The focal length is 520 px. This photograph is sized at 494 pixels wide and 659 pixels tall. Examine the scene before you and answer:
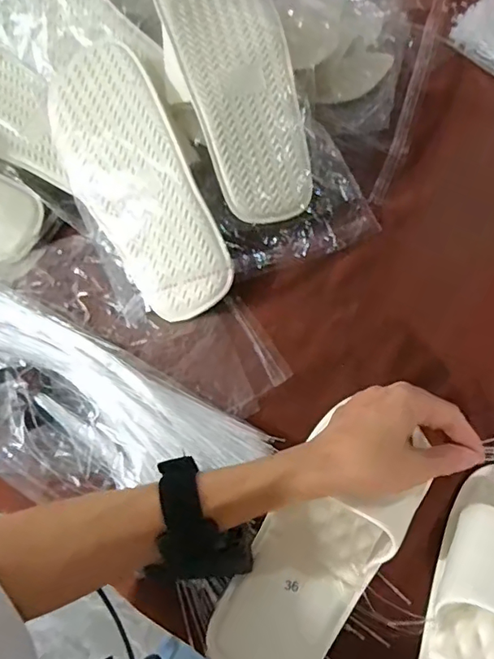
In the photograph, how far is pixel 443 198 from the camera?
1.725ft

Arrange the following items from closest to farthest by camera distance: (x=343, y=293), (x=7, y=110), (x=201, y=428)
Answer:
(x=201, y=428) < (x=343, y=293) < (x=7, y=110)

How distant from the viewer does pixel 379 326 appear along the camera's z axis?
0.460 metres

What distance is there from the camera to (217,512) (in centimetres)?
29.2

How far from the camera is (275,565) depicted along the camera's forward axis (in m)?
0.349

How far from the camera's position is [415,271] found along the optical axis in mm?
483

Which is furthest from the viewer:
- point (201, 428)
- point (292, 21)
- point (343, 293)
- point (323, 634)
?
point (292, 21)

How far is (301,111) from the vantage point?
0.513 m

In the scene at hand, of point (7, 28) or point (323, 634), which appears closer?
point (323, 634)

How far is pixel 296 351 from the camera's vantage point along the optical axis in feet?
1.492

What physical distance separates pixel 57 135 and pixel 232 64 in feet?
0.603

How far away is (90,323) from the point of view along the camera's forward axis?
50.4 centimetres

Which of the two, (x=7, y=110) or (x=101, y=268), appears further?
(x=7, y=110)

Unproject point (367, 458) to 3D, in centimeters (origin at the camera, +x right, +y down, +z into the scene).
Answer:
(7.3, 7.8, 30.1)

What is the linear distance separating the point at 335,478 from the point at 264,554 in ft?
0.342

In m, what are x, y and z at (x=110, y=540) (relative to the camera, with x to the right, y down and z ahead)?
(-0.074, 0.116, 0.281)

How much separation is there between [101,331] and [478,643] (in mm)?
392

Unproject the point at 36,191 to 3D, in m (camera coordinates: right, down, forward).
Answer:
(-0.210, -0.136, 0.560)

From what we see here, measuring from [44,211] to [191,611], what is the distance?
0.411m

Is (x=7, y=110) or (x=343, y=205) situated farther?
(x=7, y=110)

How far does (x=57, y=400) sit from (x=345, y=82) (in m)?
0.443

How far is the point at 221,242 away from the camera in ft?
1.590

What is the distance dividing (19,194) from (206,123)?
208 mm
